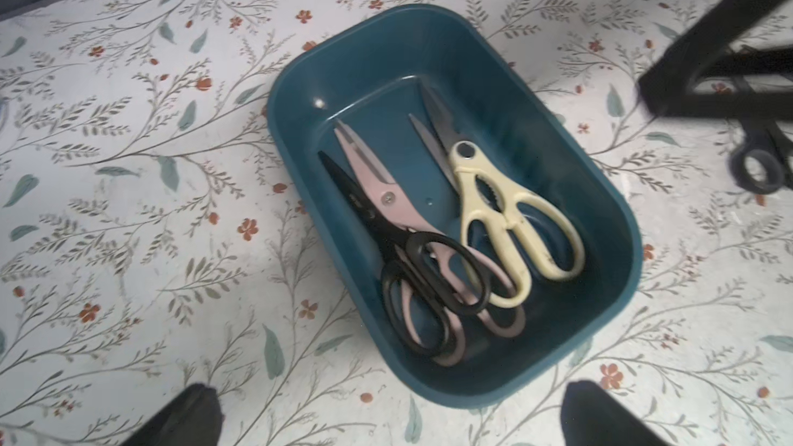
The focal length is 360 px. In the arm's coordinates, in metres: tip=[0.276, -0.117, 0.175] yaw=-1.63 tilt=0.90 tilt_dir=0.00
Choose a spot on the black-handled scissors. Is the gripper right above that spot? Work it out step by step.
Black-handled scissors: pixel (406, 252)
Spot straight below the gripper: (401, 385)
Error right in the picture ≈ 0.004 m
Error up in the picture ≈ 0.075 m
Picture right, in the arm's axes = (cos(yaw), sin(yaw)) = (cos(-1.63), sin(-1.63)) = (-0.059, -0.998)
Picture up, in the arm's axes = (-sin(yaw), cos(yaw)) = (0.998, -0.059)
Move = error right × picture right + error up × picture up = 0.004 × (-0.059, -0.998) + 0.075 × (0.998, -0.059) = (0.075, -0.008) m
Goal = tip + move = (0.276, -0.117) + (0.075, -0.008) = (0.351, -0.125) m
Length of the move = √(0.075² + (-0.008)²) = 0.075 m
Lined up (within 0.02 m)? 0.075 ≥ 0.02, so no
